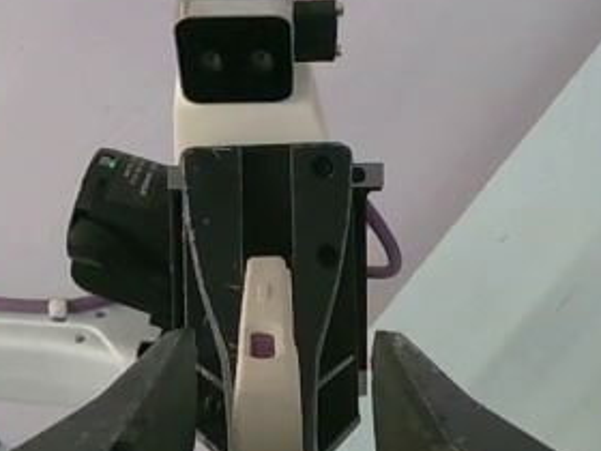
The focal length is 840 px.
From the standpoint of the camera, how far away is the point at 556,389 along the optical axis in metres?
0.586

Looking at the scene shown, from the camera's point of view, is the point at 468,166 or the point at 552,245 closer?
the point at 552,245

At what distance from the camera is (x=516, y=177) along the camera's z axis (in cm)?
82.7

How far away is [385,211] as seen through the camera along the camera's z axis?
91.1 centimetres

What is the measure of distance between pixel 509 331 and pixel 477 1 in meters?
0.370

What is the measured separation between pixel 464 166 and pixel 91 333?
561mm

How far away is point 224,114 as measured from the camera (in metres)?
0.313

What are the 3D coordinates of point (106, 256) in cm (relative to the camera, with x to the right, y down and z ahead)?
(-8.8, 1.4, 38.0)

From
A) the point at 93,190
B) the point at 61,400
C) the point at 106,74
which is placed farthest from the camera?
the point at 106,74

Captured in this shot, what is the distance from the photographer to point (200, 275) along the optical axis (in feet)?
0.927

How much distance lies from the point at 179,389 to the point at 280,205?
0.552 feet

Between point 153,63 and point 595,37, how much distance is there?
465mm

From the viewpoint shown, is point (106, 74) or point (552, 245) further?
point (106, 74)

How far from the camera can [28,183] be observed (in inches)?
33.22

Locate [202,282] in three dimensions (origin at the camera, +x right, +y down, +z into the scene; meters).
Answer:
(-0.033, 0.019, 0.282)

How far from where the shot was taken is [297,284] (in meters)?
0.271

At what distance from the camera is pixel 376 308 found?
92.5cm

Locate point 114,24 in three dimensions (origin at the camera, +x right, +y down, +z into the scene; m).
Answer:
(-0.180, -0.195, 0.818)

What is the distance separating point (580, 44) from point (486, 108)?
0.121 metres

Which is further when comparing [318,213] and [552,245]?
[552,245]

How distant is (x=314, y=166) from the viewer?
29.1 cm

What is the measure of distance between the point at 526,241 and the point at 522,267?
0.032 metres

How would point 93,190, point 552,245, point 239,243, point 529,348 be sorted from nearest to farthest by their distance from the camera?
1. point 239,243
2. point 93,190
3. point 529,348
4. point 552,245
